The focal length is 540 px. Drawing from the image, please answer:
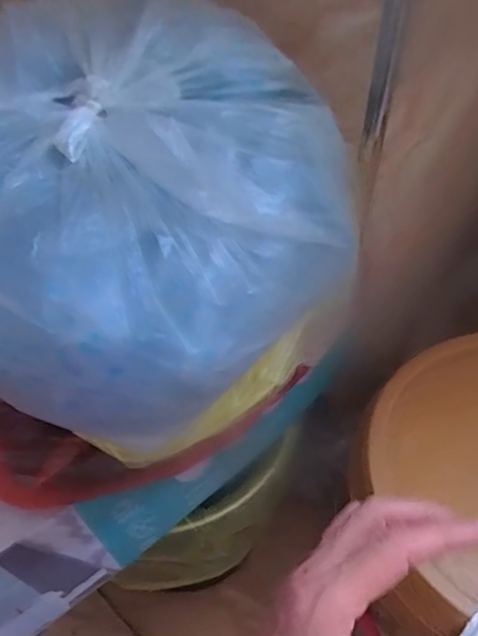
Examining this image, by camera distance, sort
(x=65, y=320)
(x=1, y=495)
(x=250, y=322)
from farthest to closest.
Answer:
(x=1, y=495), (x=250, y=322), (x=65, y=320)

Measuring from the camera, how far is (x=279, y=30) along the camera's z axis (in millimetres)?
431

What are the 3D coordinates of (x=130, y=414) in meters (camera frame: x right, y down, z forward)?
(-0.053, 0.049, 0.268)

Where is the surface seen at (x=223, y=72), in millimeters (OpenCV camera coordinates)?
(-6, -122, 311)

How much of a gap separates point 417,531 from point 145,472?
203 millimetres

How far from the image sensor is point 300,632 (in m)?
0.193

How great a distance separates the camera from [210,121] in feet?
0.956

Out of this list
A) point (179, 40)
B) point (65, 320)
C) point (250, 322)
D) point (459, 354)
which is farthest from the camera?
point (459, 354)

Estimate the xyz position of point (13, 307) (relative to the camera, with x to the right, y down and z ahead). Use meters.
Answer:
(-0.097, -0.002, 0.251)

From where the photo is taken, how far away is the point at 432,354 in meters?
0.457

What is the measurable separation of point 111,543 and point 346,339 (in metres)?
0.261

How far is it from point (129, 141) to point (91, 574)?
0.295 m

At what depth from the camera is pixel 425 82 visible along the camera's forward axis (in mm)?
411

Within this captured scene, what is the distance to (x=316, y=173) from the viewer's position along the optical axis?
292mm

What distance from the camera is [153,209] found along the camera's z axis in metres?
0.268

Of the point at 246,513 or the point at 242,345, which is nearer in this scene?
the point at 242,345

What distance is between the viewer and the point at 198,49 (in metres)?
0.315

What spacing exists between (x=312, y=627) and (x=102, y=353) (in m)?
0.144

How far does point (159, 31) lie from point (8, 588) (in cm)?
34.3

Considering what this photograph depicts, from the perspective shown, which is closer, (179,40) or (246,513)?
(179,40)

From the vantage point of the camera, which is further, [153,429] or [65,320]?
[153,429]

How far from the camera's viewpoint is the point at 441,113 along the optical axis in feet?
1.498

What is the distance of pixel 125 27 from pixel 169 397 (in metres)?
0.192
